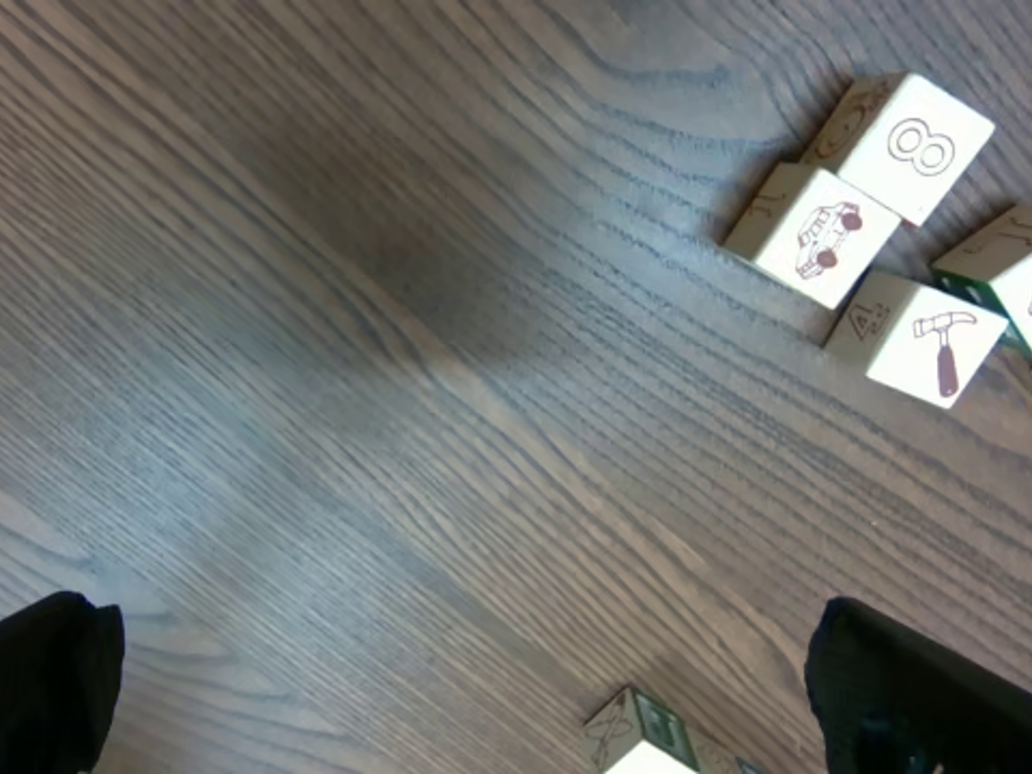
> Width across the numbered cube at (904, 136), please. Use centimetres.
3.7
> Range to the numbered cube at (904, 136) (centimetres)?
18.6
